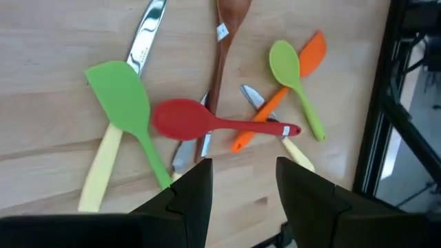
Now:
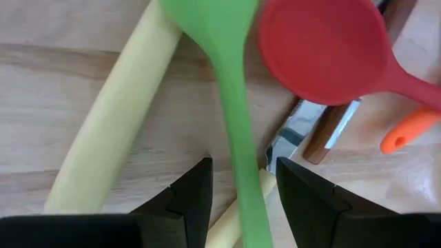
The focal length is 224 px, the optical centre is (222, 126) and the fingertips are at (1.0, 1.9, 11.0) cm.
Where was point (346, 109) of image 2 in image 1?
[205, 137]
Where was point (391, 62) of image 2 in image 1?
[210, 118]
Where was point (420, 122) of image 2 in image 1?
[245, 135]
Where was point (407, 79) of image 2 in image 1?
[223, 122]
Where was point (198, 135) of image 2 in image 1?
[137, 163]
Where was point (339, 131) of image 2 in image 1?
[205, 147]
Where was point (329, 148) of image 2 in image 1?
[204, 156]
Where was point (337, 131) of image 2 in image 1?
[204, 147]
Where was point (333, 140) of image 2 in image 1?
[203, 152]
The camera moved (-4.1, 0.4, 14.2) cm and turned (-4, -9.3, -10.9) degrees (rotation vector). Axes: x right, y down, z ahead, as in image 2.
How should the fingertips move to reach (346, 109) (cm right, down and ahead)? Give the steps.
In image 1: (205, 137)
Lens distortion: small
With the camera's turn undone = (205, 137) rotated by (4, 9.3, 10.9) degrees = (241, 121)
Disparity in x = 241 - 346 = -105 px
Pixels from centre = 241 - 222 = 19 px
Depth = (focal length · move right - pixels from centre · move ahead) / disparity = (224 · (-4.1) - 19 · 14.2) / (-105) = (-918.4 - 269.8) / (-105) = -1188.2 / (-105) = 11.3 cm
Right of the camera = (x - centre x) · depth / focal length = (346 - 222) · 11.3 / 224 = 6.3 cm
Down from the camera = (y - centre y) · depth / focal length = (109 - 126) · 11.3 / 224 = -0.9 cm
From the fingertips = (right, down, depth) - fingertips = (6.3, -0.9, 11.3) - (1.0, 1.9, 11.0) = (5.3, -2.8, 0.3) cm
Between the fingers? no
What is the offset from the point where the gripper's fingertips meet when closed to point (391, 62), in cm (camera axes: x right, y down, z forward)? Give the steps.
In image 1: (210, 118)
Lens distortion: small
With the camera's turn undone = (210, 118) rotated by (4, 9.3, 10.9) degrees = (250, 104)
Disparity in x = 250 - 391 = -141 px
Pixels from centre = 250 - 222 = 28 px
Depth = (focal length · move right - pixels from centre · move ahead) / disparity = (224 · (-4.1) - 28 · 14.2) / (-141) = (-918.4 - 397.6) / (-141) = -1316 / (-141) = 9.3 cm
Right of the camera = (x - centre x) · depth / focal length = (391 - 222) · 9.3 / 224 = 7.0 cm
Down from the camera = (y - centre y) · depth / focal length = (62 - 126) · 9.3 / 224 = -2.7 cm
From the fingertips = (right, down, depth) - fingertips = (7.0, -2.7, 9.3) - (1.0, 1.9, 11.0) = (6.0, -4.6, -1.7) cm
Between the fingers? no
